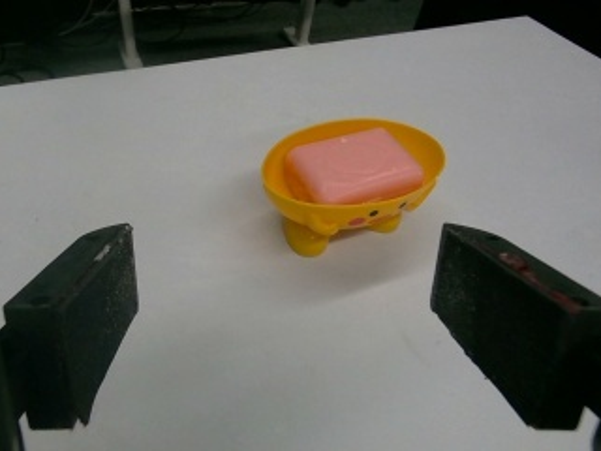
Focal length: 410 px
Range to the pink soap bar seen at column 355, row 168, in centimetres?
about 25.0 centimetres
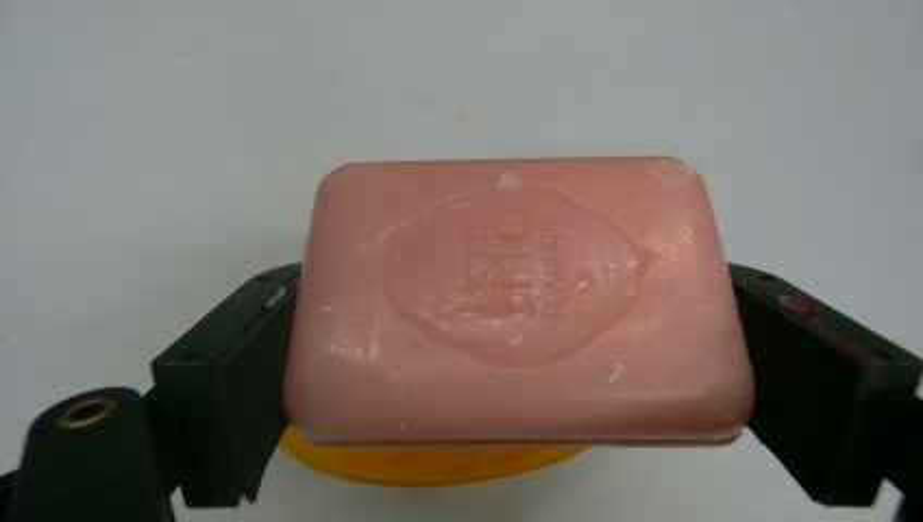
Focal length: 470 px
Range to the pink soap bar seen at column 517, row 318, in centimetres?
about 7.2 centimetres
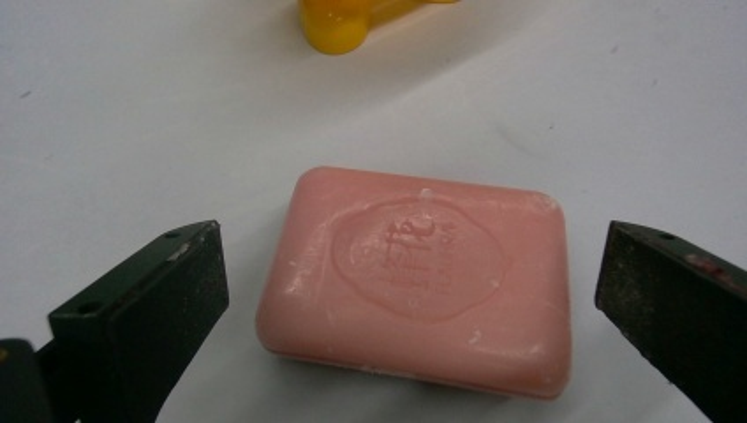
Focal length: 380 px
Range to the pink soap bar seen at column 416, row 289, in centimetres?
about 9.5 centimetres
